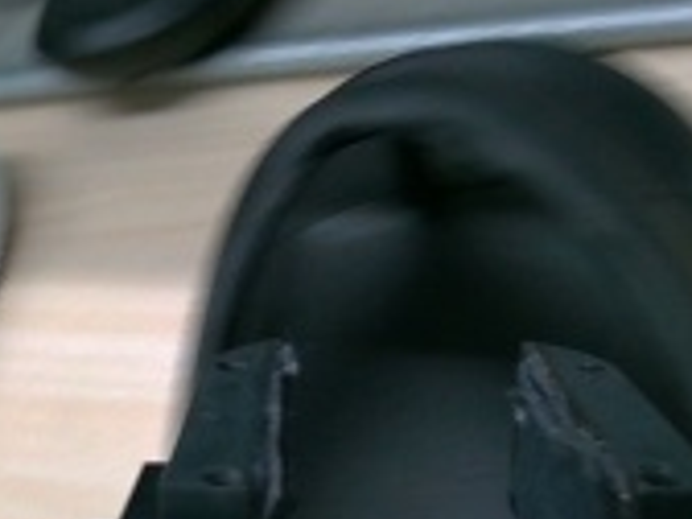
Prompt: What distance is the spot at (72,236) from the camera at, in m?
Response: 0.288 meters

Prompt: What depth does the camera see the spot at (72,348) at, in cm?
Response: 24.8 centimeters

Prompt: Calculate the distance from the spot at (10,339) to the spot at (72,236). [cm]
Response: 4.3 centimeters

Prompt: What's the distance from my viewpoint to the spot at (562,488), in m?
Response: 0.086 meters

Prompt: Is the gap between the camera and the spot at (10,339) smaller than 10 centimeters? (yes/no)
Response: No

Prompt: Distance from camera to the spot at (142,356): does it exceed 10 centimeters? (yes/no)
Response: Yes

